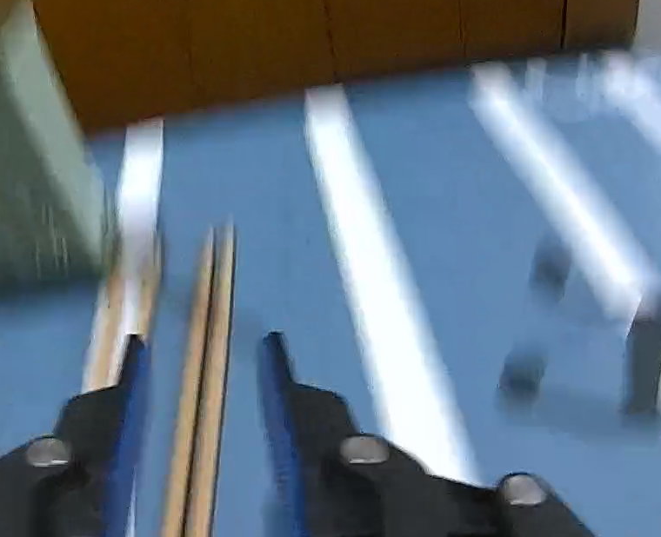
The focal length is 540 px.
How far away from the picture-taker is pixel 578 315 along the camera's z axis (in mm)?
246

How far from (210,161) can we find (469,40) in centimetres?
139.9

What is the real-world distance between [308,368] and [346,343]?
2.2 centimetres

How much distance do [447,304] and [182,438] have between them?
0.138 metres

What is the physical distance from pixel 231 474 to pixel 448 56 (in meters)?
1.551

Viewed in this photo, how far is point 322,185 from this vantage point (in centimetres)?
32.5

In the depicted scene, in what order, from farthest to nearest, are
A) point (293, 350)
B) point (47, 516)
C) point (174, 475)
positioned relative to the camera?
point (293, 350)
point (174, 475)
point (47, 516)

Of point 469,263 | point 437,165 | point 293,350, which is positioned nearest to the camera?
point 293,350

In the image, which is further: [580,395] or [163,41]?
[163,41]

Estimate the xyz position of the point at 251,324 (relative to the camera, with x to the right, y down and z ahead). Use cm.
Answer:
(-3.8, 2.7, 25.7)

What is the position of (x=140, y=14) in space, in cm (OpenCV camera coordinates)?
(-46.2, -64.9, 118.6)

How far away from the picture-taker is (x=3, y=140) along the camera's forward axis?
7.76 inches

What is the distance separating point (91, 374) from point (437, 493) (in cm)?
21.0

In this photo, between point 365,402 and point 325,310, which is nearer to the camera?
point 365,402

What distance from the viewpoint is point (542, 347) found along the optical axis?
0.236 meters

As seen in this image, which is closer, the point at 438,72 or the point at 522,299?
the point at 522,299

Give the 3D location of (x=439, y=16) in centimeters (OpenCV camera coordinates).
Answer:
(34.8, -71.2, 141.4)

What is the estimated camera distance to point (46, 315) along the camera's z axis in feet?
0.873

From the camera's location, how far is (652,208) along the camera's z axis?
0.291 meters

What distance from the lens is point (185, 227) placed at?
0.309 metres

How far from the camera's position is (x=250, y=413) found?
0.225 metres

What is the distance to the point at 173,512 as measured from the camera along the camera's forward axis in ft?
0.625

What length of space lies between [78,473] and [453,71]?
1.675 meters
